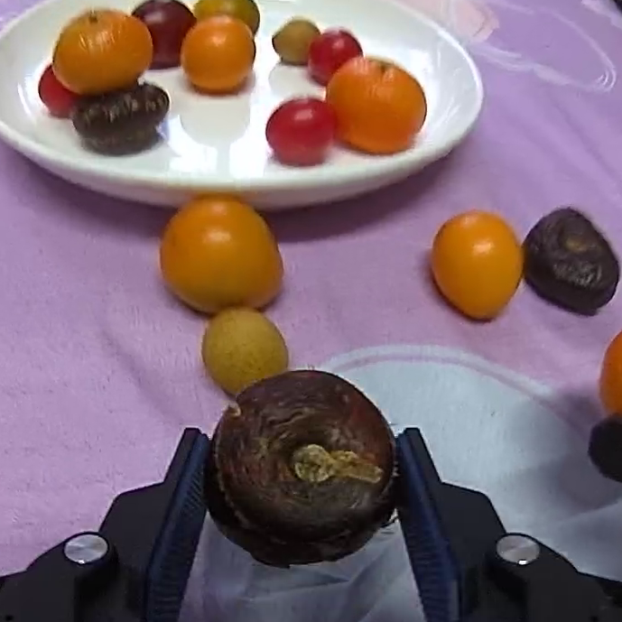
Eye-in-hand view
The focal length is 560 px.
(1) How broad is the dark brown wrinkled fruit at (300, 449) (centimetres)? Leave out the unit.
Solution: 3.6
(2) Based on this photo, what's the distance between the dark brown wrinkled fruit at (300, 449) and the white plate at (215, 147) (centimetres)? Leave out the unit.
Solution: 16.7
